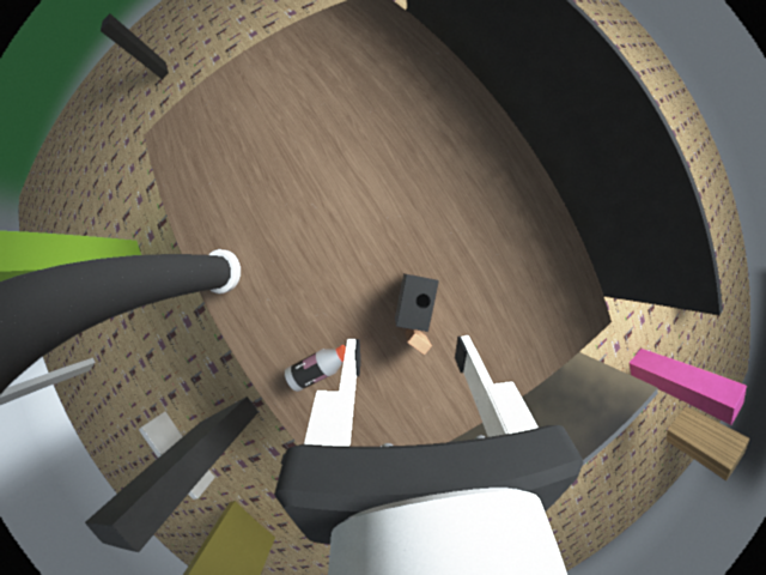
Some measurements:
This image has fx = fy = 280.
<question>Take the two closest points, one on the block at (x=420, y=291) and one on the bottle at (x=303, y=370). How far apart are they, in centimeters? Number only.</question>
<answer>10.9</answer>
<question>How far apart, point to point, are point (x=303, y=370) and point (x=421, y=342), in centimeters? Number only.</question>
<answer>22.3</answer>
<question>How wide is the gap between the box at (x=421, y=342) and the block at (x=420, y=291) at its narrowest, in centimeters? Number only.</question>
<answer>0.7</answer>
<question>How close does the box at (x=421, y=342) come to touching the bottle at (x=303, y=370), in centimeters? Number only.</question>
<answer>11.2</answer>
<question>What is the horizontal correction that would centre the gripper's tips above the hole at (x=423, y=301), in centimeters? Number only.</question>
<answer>4.4</answer>
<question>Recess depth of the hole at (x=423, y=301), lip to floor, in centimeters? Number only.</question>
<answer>2.4</answer>
